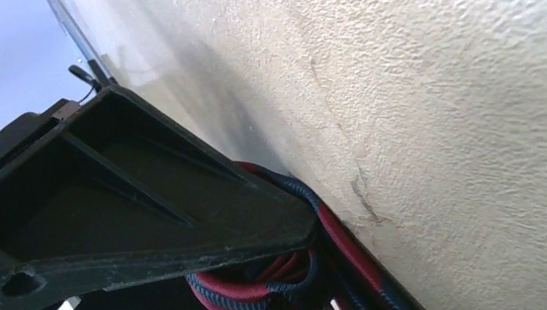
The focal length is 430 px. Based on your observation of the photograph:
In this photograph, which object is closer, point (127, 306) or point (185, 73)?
point (127, 306)

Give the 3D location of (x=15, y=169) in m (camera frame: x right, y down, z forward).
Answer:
(-0.070, 0.004, 0.123)

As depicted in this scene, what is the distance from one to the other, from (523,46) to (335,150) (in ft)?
0.197

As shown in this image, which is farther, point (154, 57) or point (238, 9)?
point (154, 57)

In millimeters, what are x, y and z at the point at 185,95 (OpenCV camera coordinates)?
(-45, -30, 229)

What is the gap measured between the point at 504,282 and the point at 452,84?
0.037m

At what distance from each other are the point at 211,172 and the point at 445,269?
80 mm

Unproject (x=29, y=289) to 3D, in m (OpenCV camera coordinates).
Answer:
(-0.062, 0.034, 0.111)

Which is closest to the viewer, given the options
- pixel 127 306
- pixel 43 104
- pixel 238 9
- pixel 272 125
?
pixel 238 9

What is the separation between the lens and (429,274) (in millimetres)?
93

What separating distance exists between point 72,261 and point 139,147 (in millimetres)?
46

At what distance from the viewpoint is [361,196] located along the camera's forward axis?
10.5 cm

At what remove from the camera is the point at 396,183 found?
0.286 feet

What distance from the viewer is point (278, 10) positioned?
0.096m

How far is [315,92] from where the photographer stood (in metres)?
0.100

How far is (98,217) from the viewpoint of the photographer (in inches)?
5.05

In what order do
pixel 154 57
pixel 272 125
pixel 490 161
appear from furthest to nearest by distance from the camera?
pixel 154 57 → pixel 272 125 → pixel 490 161

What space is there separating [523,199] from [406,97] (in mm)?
25

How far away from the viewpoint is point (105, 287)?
11.9 centimetres

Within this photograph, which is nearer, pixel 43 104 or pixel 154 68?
pixel 154 68

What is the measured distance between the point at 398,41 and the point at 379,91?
1.2 cm

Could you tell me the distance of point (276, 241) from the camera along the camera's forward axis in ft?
0.403

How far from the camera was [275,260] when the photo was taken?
13.8 centimetres
